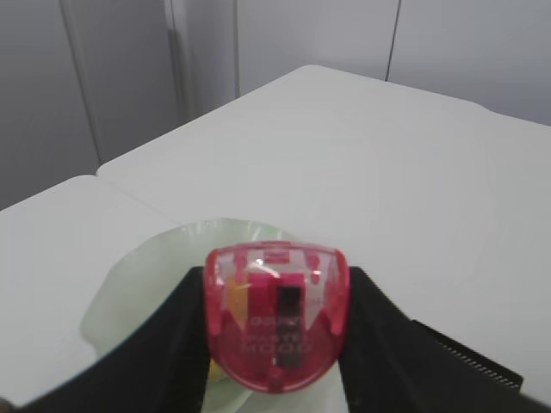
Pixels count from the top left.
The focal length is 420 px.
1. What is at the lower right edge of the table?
It is a thin, dark, stick-like object that looks like a handle.
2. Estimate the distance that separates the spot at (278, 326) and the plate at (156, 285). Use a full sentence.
The Euclidean distance from the spot at (278, 326) to the plate at (156, 285) measures 36.9 cm.
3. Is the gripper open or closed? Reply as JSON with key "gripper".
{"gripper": "closed"}
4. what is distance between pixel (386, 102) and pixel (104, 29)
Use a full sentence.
The actual distance between pixel (386, 102) and pixel (104, 29) is close to 80.0 cm.
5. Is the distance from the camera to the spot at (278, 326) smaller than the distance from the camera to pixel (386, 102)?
yes
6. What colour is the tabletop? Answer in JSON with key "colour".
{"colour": "white"}
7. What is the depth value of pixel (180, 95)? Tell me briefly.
Measured from the camera, pixel (180, 95) is 153.2 cm away.
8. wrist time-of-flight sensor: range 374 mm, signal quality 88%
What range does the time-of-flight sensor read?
374 mm
